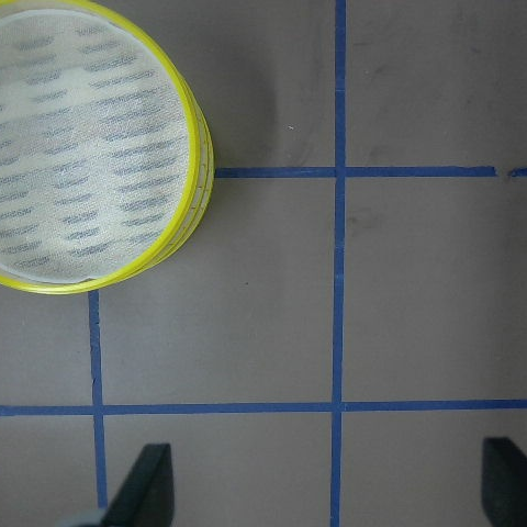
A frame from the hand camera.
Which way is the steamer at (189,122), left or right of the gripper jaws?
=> Left.
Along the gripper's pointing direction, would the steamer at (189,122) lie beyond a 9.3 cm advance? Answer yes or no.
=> Yes.
